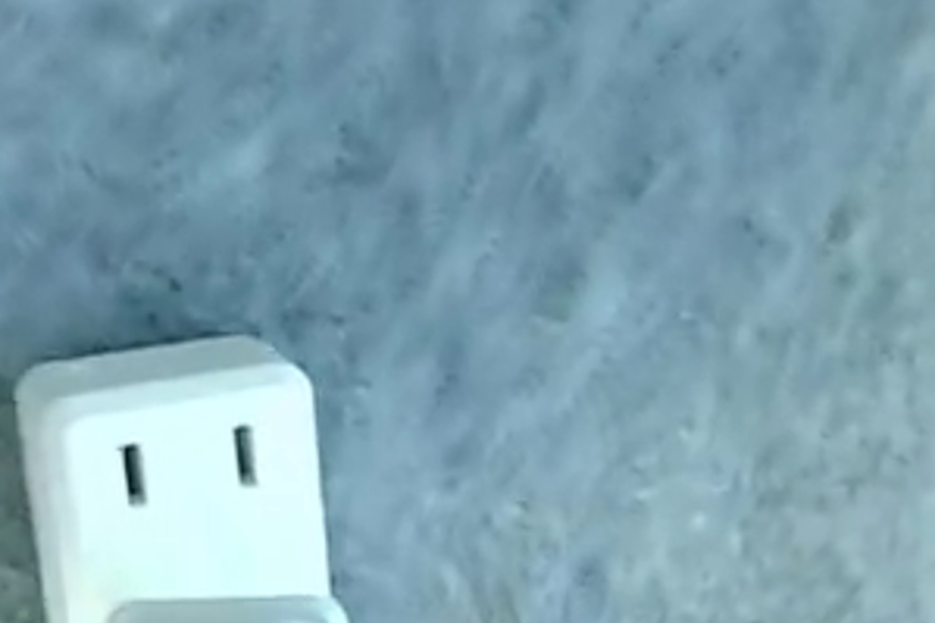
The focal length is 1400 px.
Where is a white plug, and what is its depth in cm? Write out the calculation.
Pixel: (176, 496)
Edge pixels: (48, 607), (326, 565)
Apparent size = sqrt((326 - 48)**2 + (607 - 565)**2) = 281 px
Actual size ~ 3.1 cm
Distance from the camera = focal length * actual size / apparent size = 1400 * 3.1 / 281 = 15.4 cm
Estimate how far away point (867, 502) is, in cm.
20.1
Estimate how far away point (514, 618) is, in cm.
18.8
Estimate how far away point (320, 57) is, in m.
0.158
